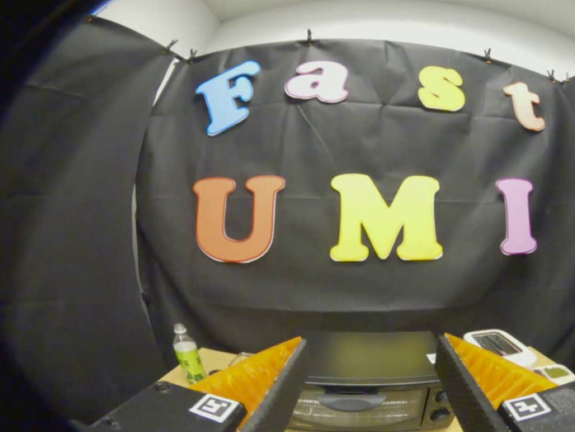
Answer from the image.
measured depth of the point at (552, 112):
575 millimeters
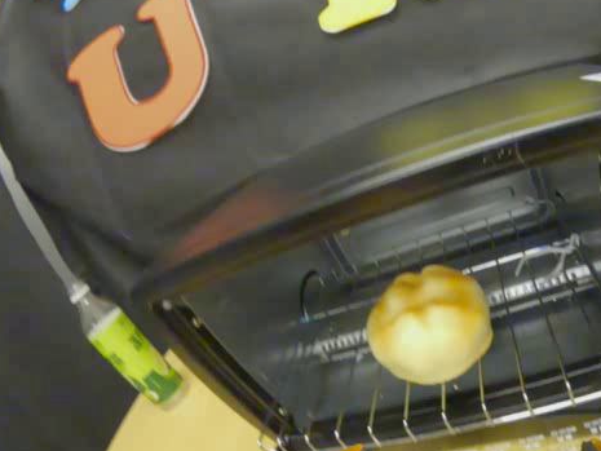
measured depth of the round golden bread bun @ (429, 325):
186 millimeters
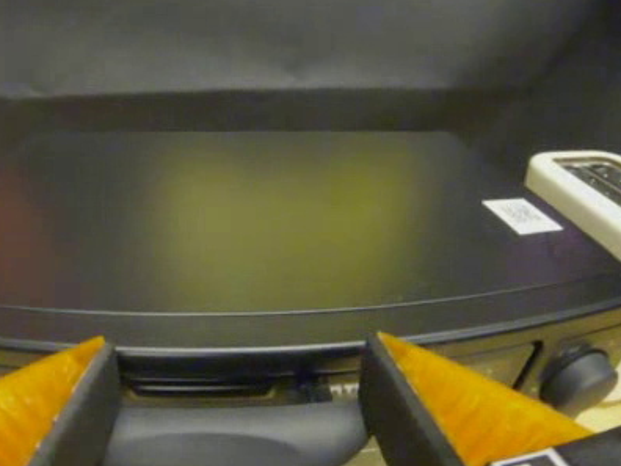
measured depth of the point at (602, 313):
164 millimeters
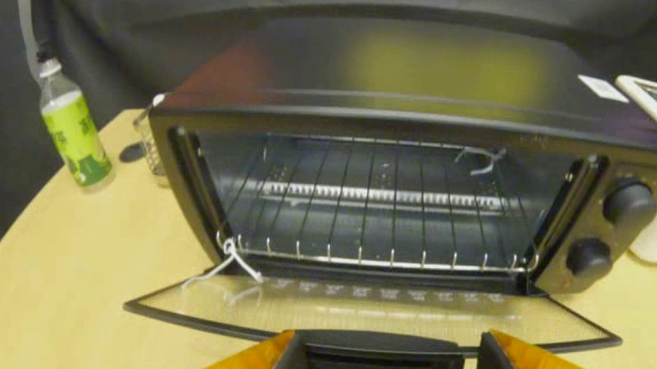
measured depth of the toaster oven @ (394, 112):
156 millimeters
